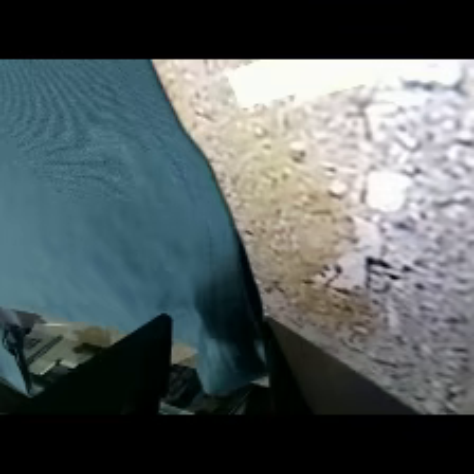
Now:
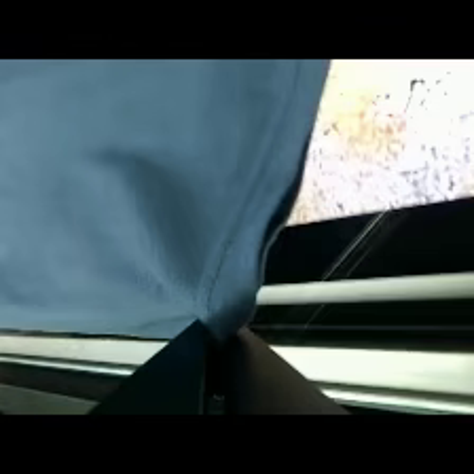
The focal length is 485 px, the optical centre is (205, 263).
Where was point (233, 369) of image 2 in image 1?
on the gripper
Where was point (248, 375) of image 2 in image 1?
on the gripper
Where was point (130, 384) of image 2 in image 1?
on the gripper
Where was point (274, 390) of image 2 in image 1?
on the gripper
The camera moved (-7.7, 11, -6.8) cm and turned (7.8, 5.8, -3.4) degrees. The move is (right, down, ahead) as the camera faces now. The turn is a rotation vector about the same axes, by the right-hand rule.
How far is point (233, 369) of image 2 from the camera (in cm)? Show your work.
Same point in image 1: it moves with the camera, so can't triangulate
Estimated depth ≈ 12.7 cm
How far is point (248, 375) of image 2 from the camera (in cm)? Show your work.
Same point in image 1: it moves with the camera, so can't triangulate
Estimated depth ≈ 11.6 cm
